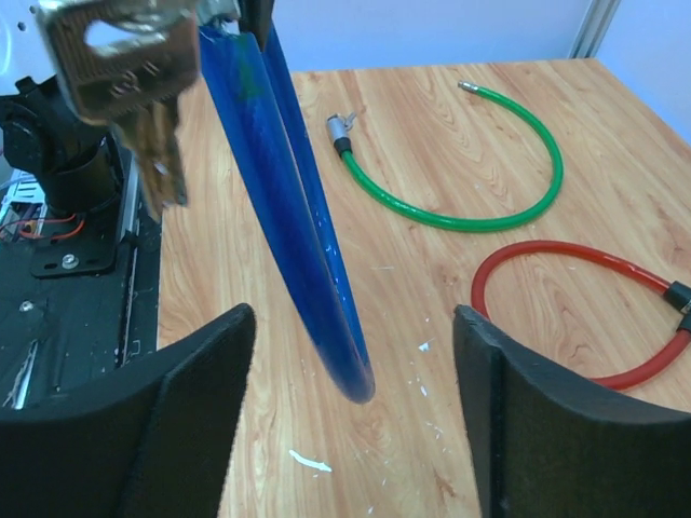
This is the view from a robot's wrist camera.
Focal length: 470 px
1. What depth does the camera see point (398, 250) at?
around 0.481 m
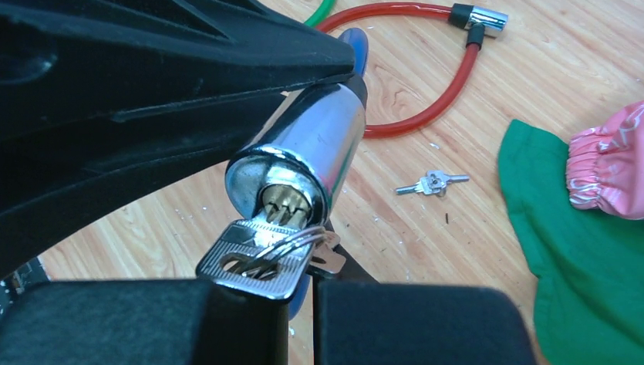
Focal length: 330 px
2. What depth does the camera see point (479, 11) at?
around 0.367 m
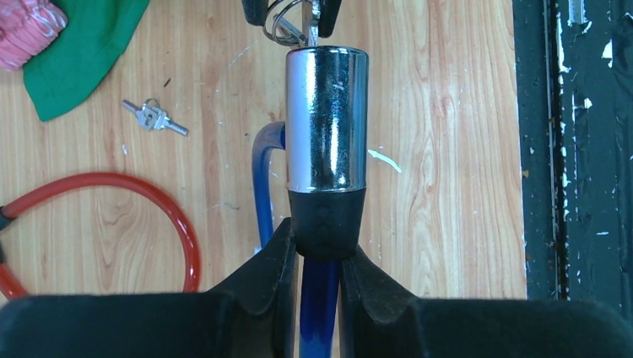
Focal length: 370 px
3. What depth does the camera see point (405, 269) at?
around 0.305 m
